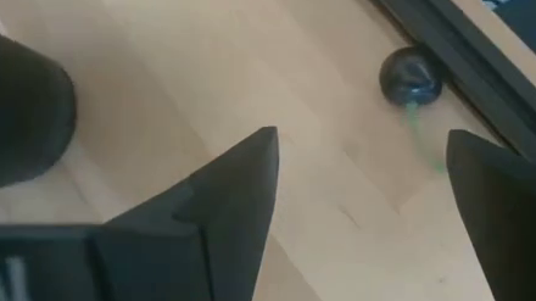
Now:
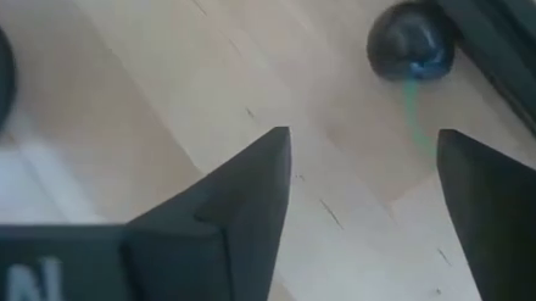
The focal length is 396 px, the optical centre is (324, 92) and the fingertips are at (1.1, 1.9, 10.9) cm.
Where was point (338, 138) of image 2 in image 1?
[353, 152]
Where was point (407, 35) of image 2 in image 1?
[409, 70]
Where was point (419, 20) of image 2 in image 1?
[417, 59]
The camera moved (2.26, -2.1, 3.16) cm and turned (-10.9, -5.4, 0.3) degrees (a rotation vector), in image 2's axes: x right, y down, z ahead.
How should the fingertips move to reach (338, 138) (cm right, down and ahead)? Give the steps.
Same point in image 1: (353, 152)
Lens distortion: small
Without the rotation = (353, 152) rotated by (10.9, 5.4, -0.3) degrees = (391, 76)
Disparity in y = 76 - 138 = -62 px
Pixels from centre = 76 - 92 = -16 px
Depth = (focal length * move down - pixels from centre * move ahead) / disparity = (396 * (-2.1) - (-16) * 3.16) / (-62) = (-831.6 - (-50.56)) / (-62) = -781.04 / (-62) = 12.6 cm
Right of the camera = (x - centre x) * depth / focal length = (338 - 324) * 12.6 / 396 = 0.4 cm
Down from the camera = (y - centre y) * depth / focal length = (138 - 92) * 12.6 / 396 = 1.5 cm
Offset = (right, down, depth) - fingertips = (0.4, 1.5, 12.6) - (1.1, 1.9, 10.9) = (-0.7, -0.4, 1.7) cm
Between the fingers? no
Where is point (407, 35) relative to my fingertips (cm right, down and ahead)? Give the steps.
Same point in image 1: (409, 70)
Lens distortion: small
Without the rotation = (409, 70) rotated by (10.9, 5.4, -0.3) degrees = (452, -10)
Disparity in x = 452 - 407 = 45 px
Pixels from centre = 452 - 324 = 128 px
Depth = (focal length * move right - pixels from centre * move ahead) / disparity = (396 * 2.26 - 128 * 3.16) / 45 = (894.96 - 404.48) / 45 = 490.48 / 45 = 10.9 cm
Right of the camera = (x - centre x) * depth / focal length = (407 - 324) * 10.9 / 396 = 2.3 cm
Down from the camera = (y - centre y) * depth / focal length = (35 - 92) * 10.9 / 396 = -1.6 cm
Offset = (right, down, depth) - fingertips = (2.3, -1.6, 10.9) - (1.1, 1.9, 10.9) = (1.2, -3.5, 0.0) cm
Between the fingers? no
